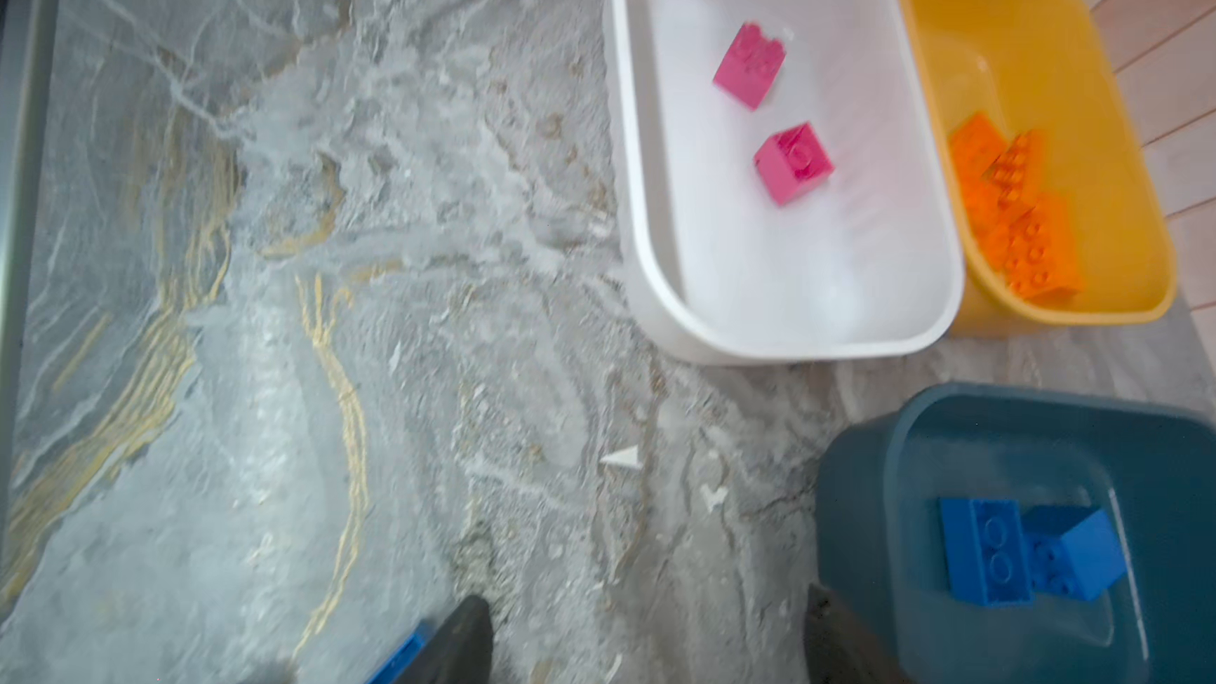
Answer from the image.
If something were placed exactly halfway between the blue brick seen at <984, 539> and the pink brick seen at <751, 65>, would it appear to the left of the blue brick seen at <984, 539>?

Yes

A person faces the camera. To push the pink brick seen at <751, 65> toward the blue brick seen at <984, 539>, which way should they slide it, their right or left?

Left

